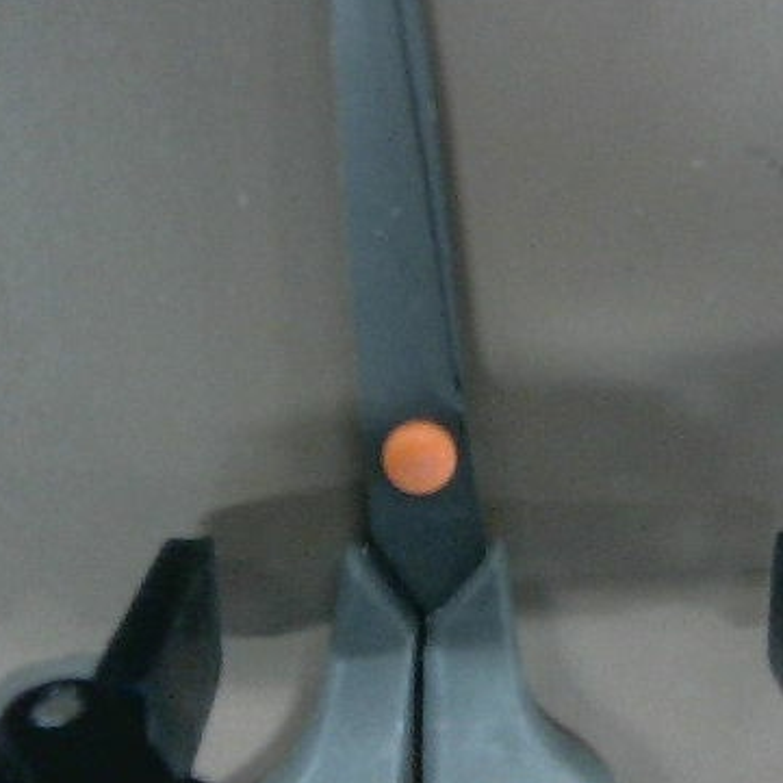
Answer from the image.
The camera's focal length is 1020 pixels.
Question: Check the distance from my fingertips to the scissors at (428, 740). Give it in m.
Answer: Approximately 0.029 m.

